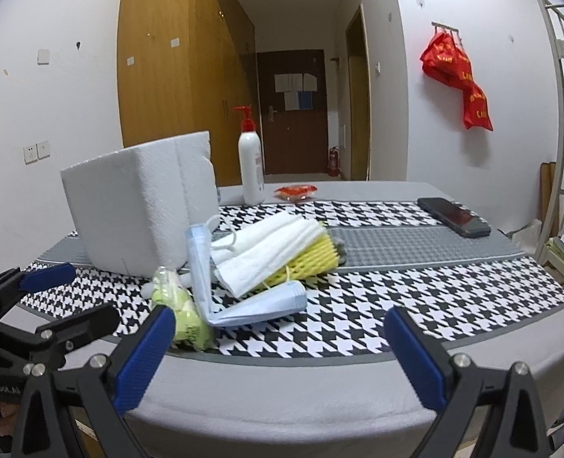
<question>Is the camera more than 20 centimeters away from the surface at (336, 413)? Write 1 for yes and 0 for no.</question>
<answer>0</answer>
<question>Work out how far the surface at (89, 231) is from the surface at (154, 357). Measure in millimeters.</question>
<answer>273 millimeters</answer>
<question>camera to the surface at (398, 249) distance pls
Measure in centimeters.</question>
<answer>29.7 centimeters</answer>
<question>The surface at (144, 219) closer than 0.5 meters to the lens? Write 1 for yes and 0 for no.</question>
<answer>1</answer>
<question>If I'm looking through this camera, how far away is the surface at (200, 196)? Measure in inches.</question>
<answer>13.0 inches</answer>
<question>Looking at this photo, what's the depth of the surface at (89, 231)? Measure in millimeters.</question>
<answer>255 millimeters</answer>
